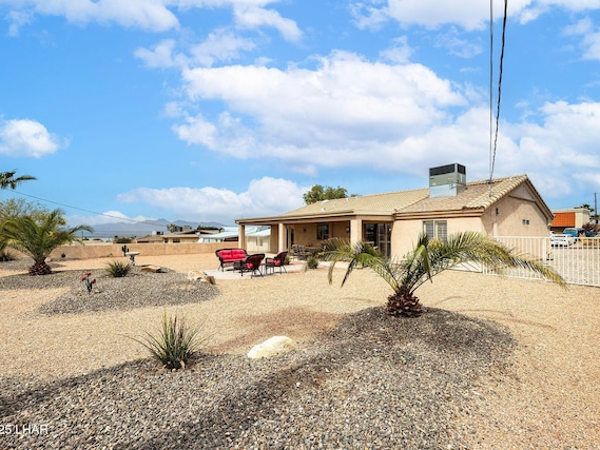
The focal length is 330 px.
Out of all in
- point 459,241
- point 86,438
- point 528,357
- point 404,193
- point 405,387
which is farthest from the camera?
point 404,193

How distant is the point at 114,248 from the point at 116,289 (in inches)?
754

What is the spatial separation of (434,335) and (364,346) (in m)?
1.29

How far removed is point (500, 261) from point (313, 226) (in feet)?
62.5

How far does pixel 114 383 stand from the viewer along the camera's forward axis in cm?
413

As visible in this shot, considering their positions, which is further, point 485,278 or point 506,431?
point 485,278

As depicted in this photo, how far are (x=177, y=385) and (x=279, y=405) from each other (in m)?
1.38

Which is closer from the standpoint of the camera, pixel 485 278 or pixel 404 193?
pixel 485 278

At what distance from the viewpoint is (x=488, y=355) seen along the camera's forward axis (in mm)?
4954

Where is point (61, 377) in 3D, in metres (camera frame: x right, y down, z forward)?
(-3.24, 2.09, 4.65)

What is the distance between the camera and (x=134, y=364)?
4706mm

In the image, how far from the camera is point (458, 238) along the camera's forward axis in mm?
6190

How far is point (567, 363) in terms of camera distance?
192 inches

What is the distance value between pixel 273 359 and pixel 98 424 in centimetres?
216

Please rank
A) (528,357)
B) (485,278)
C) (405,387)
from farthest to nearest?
(485,278) → (528,357) → (405,387)

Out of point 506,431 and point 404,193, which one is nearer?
point 506,431

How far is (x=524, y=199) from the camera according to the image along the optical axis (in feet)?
58.6

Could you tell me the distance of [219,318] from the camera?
25.7 feet

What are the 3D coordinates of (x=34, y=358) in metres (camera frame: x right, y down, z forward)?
(-4.36, 2.21, 5.62)

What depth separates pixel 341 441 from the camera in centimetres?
304

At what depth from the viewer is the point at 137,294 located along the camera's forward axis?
10315 mm

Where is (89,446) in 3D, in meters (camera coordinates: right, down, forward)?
(-1.89, 1.99, 3.05)

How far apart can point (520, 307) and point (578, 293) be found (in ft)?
10.3
